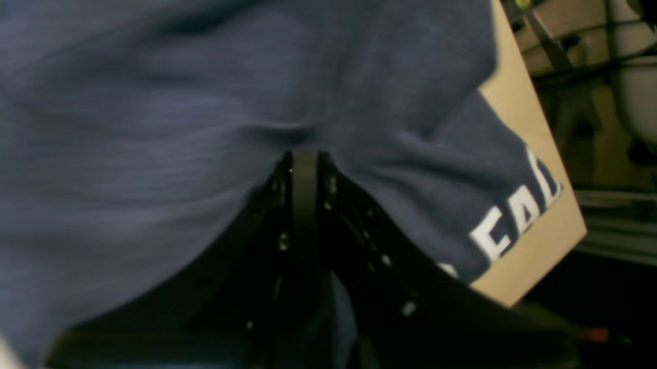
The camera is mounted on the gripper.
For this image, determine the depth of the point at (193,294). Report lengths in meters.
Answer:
0.052
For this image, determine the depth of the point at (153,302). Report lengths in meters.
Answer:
0.050
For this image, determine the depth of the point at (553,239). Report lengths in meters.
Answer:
0.179
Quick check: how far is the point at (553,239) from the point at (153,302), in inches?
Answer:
8.6
